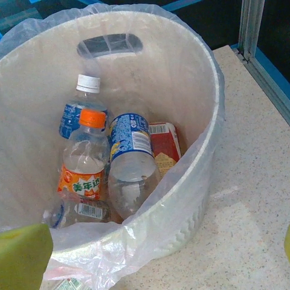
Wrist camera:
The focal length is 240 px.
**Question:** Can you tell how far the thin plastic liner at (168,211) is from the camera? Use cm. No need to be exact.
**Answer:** About 15 cm

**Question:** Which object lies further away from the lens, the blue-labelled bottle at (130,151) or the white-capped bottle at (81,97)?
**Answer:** The white-capped bottle

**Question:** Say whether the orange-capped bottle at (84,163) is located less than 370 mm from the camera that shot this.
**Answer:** Yep

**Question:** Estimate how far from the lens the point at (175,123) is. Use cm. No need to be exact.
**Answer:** About 39 cm

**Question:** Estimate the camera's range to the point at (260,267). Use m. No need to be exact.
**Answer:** About 0.36 m

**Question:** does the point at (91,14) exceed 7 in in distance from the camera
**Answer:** Yep

